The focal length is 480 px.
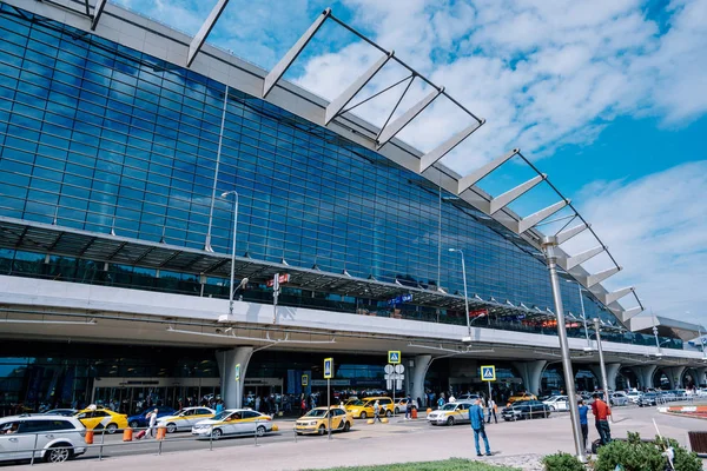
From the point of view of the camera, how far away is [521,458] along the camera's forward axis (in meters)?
13.3

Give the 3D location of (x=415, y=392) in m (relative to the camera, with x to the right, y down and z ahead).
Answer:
(5.80, 14.74, 44.78)

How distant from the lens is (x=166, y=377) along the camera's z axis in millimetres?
35812

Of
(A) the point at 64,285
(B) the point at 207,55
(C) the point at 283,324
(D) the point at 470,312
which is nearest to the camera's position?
(A) the point at 64,285

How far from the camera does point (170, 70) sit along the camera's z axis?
37.2 metres

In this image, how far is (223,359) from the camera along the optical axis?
35000 mm

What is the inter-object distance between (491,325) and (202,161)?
109 ft

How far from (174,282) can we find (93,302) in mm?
10204

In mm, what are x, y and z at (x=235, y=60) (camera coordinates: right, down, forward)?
(-9928, -14670, 40062)

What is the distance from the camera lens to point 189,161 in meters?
36.5

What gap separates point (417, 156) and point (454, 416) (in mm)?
31300

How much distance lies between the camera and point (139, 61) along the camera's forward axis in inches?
1411

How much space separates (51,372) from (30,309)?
11593 mm

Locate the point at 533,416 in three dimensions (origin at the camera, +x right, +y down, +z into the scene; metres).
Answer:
(12.52, 12.60, 33.28)

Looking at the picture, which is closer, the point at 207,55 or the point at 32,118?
the point at 32,118

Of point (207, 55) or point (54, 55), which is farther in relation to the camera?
point (207, 55)

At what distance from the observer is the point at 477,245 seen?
57812 mm

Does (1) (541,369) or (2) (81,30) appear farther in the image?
(1) (541,369)

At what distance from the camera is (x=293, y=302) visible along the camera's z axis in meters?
35.9

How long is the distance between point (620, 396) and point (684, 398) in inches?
423

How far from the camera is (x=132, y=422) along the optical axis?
2747 centimetres

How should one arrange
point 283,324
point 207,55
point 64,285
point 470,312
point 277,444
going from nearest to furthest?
point 277,444 → point 64,285 → point 283,324 → point 207,55 → point 470,312

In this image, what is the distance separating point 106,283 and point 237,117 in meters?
17.6
